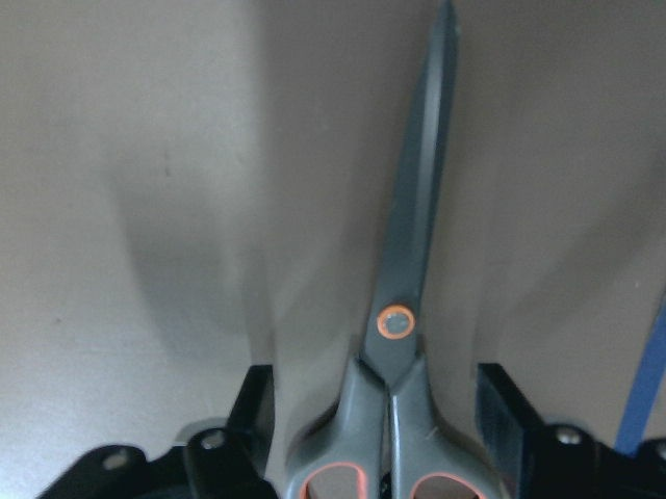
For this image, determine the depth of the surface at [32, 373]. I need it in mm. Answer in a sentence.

Along the camera's viewing axis, the surface at [32, 373] is 147 millimetres out.

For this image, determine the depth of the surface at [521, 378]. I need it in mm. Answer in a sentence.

Along the camera's viewing axis, the surface at [521, 378] is 155 millimetres out.

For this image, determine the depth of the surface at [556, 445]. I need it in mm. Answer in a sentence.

Along the camera's viewing axis, the surface at [556, 445] is 106 millimetres out.

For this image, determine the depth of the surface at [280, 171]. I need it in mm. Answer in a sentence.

Along the camera's viewing axis, the surface at [280, 171] is 126 millimetres out.

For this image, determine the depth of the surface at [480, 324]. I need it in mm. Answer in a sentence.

Along the camera's viewing axis, the surface at [480, 324] is 145 millimetres out.

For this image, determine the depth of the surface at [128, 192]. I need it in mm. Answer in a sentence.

Along the camera's viewing axis, the surface at [128, 192] is 126 millimetres out.

